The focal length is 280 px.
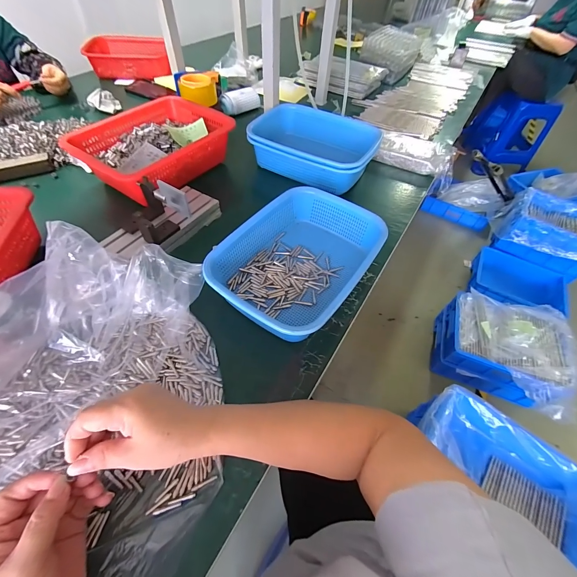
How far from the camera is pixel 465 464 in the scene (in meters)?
0.801

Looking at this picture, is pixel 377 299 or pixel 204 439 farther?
pixel 377 299

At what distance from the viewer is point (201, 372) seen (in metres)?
0.390

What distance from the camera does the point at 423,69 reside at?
1.194 m

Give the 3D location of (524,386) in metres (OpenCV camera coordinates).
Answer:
(0.809, 0.336, 0.964)

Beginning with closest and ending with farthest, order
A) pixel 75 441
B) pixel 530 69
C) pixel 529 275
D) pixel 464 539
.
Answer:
pixel 464 539, pixel 75 441, pixel 529 275, pixel 530 69

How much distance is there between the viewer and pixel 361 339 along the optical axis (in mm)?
1159

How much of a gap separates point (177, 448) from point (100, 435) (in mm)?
86

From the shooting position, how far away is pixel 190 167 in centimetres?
61.4

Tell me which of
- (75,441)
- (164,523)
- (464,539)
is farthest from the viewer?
(164,523)

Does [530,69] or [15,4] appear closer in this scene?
[15,4]

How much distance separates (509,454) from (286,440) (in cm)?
91.0

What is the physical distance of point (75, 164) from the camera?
2.199 ft

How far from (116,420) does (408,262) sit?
4.759ft

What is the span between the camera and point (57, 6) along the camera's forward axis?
1220 millimetres

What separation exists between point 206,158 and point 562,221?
1.758 metres

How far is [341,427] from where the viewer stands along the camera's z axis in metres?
0.320

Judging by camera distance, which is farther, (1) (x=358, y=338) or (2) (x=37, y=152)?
(1) (x=358, y=338)

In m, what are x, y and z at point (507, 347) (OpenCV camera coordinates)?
(0.777, 0.211, 0.999)

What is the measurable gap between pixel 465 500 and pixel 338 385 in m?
0.935

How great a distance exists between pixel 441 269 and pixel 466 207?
0.518 metres

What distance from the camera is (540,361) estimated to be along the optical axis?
97.2 centimetres

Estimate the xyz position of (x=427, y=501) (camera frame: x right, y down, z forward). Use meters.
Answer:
(0.104, 0.159, 0.211)
